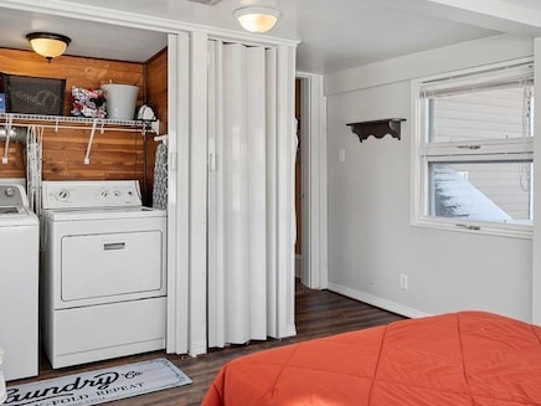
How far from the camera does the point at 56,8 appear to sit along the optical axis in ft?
9.99

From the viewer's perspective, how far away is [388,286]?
4.75 meters

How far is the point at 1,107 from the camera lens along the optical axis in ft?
12.3

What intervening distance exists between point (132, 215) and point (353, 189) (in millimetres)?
2313

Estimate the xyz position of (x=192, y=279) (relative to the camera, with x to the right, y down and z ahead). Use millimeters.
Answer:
(-505, 499, 3574)

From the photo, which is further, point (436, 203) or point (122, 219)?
point (436, 203)

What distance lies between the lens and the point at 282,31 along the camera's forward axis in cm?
363

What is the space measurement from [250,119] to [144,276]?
1257mm

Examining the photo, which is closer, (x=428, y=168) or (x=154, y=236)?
(x=154, y=236)

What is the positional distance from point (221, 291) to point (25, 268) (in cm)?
123

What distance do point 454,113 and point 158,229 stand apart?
238 cm

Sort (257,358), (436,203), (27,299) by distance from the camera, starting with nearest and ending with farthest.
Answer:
(257,358) → (27,299) → (436,203)

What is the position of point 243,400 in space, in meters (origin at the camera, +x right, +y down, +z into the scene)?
(-0.08, 0.60, 1.69)

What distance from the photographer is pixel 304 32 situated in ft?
12.1

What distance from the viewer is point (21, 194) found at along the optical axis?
3.65 metres

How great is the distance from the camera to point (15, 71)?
400 centimetres

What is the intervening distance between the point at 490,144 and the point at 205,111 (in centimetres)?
202

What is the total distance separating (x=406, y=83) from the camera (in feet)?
14.6

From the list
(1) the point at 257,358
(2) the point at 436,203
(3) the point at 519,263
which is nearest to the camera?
(1) the point at 257,358

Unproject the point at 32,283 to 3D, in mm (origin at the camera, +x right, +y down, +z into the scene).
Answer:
(-1364, 461, 3146)

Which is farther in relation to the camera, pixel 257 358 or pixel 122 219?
pixel 122 219

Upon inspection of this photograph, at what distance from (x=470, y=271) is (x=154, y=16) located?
283 centimetres

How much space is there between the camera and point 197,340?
3.61m
